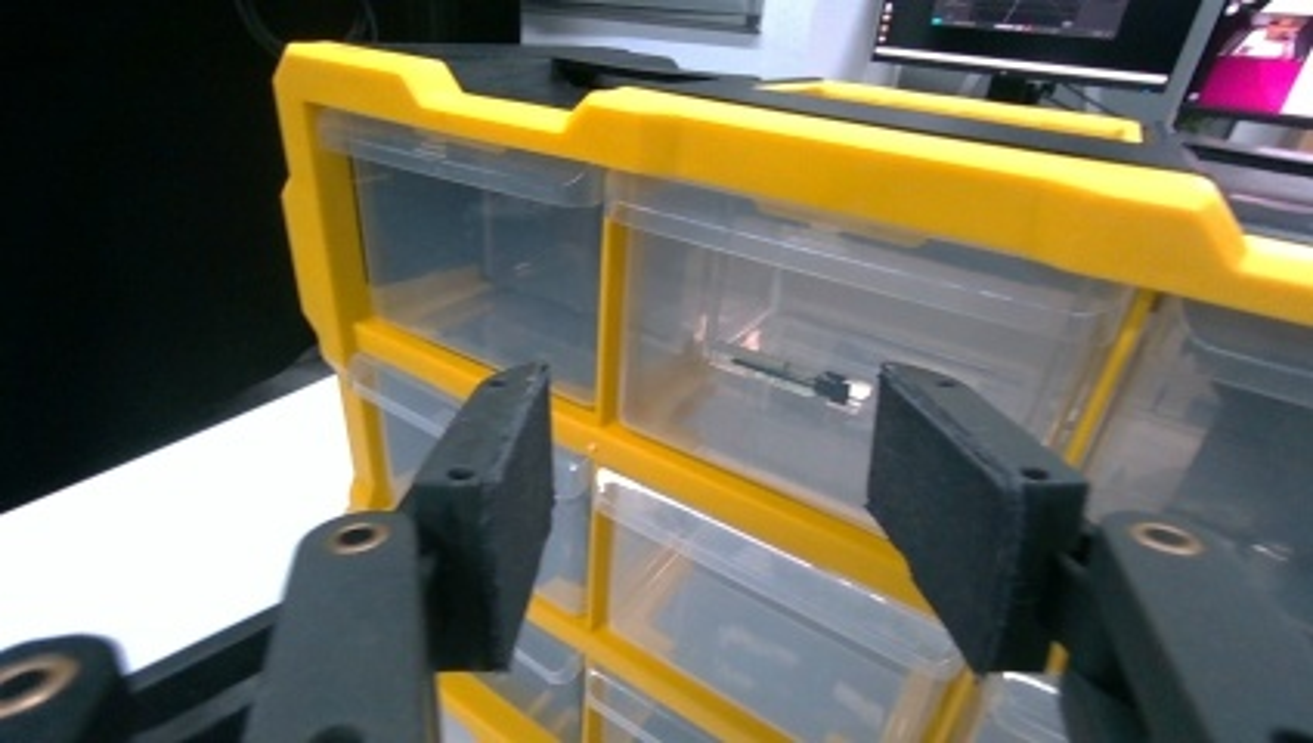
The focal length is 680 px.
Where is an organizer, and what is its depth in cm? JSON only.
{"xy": [803, 645], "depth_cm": 21.1}
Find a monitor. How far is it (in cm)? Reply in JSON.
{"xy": [1088, 41], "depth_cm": 132.7}
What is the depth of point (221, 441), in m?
0.537
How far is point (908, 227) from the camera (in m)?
0.137
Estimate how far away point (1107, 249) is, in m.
0.117
